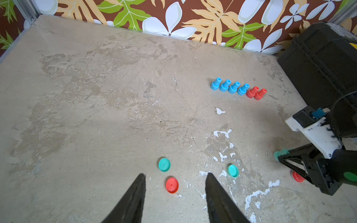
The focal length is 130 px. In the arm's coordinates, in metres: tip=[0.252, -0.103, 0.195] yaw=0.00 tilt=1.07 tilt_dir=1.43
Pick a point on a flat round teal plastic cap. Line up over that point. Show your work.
Flat round teal plastic cap: at (164, 164)
Going straight down, the gripper lands at: (154, 191)
Offset right in the image ≈ 0.017 m
Offset up in the image ≈ 0.045 m
Image right, in the arm's axes = (cos(yaw), sin(yaw)) = (cos(0.00), sin(0.00)) = (1.000, 0.000)
Image up, in the arm's axes = (-sin(yaw), cos(yaw)) = (0.000, 1.000)
Move = offset right × image right + offset up × image up = 0.017 × (1.000, 0.000) + 0.045 × (0.000, 1.000) = (0.017, 0.045) m
New position = tip + move = (0.252, -0.103) + (0.017, 0.045) = (0.269, -0.058) m
Distance to move = √(0.017² + 0.045²) = 0.048 m
Lined up already (within 0.02 m)? 0.048 ≥ 0.02, so no
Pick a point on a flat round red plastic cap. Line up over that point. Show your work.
Flat round red plastic cap: at (171, 185)
Going straight down, the gripper lands at: (154, 191)
Offset right in the image ≈ 0.035 m
Offset up in the image ≈ 0.010 m
Image right, in the arm's axes = (cos(yaw), sin(yaw)) = (cos(0.00), sin(0.00)) = (1.000, 0.000)
Image up, in the arm's axes = (-sin(yaw), cos(yaw)) = (0.000, 1.000)
Move = offset right × image right + offset up × image up = 0.035 × (1.000, 0.000) + 0.010 × (0.000, 1.000) = (0.035, 0.010) m
New position = tip + move = (0.252, -0.103) + (0.035, 0.010) = (0.287, -0.093) m
Distance to move = √(0.035² + 0.010²) = 0.036 m
Lined up already (within 0.02 m)? 0.036 ≥ 0.02, so no
